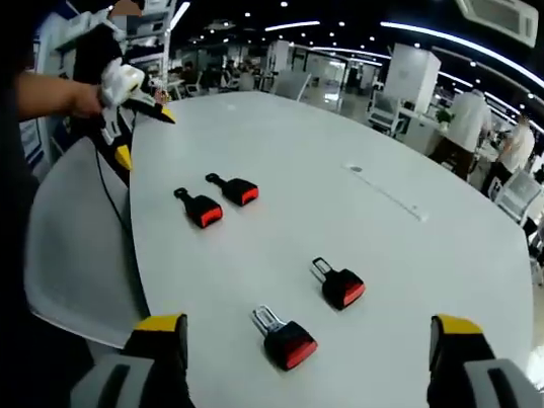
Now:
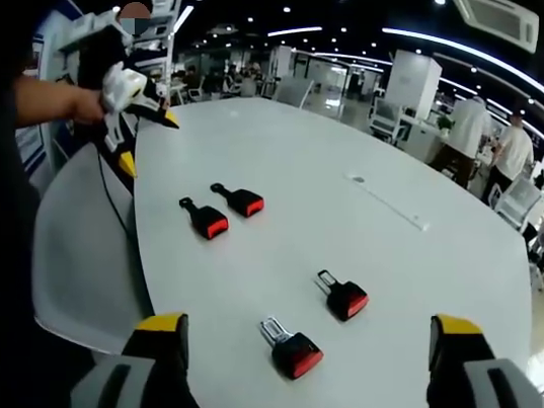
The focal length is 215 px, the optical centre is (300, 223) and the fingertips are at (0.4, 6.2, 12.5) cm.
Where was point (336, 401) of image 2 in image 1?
[331, 392]
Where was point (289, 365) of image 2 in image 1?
[282, 355]
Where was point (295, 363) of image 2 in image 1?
[288, 354]
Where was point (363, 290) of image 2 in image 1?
[359, 277]
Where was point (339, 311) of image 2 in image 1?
[335, 299]
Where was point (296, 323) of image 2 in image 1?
[289, 311]
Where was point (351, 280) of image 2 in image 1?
[346, 268]
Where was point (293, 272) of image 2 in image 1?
[287, 261]
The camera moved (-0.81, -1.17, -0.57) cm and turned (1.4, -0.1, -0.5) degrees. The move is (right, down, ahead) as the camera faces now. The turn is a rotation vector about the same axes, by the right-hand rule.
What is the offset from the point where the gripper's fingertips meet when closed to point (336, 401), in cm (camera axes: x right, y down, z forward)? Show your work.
Same point in image 1: (331, 392)
Lens distortion: too large to triangulate
Depth ≈ 18.9 cm
Right of the camera ≈ 4.4 cm
Down from the camera ≈ 21.3 cm
From the fingertips = (right, down, depth) − fingertips = (4.4, 21.3, 18.9) − (0.4, 6.2, 12.5) = (4.0, 15.1, 6.4) cm
Between the fingers? no
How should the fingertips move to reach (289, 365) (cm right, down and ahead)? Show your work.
Same point in image 1: (282, 355)
Lens distortion: too large to triangulate
Depth ≈ 20.1 cm
Right of the camera ≈ -1.2 cm
Down from the camera ≈ 15.7 cm
From the fingertips = (right, down, depth) − fingertips = (-1.2, 15.7, 20.1) − (0.4, 6.2, 12.5) = (-1.6, 9.5, 7.6) cm
Between the fingers? no
